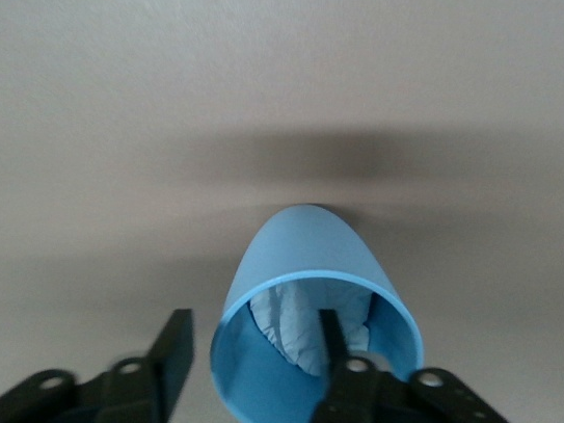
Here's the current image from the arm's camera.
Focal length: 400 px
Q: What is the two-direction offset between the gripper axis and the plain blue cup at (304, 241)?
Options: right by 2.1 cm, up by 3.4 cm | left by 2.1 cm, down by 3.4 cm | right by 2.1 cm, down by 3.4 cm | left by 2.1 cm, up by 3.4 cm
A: right by 2.1 cm, up by 3.4 cm
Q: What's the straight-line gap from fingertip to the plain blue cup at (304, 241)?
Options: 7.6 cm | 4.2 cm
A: 4.2 cm
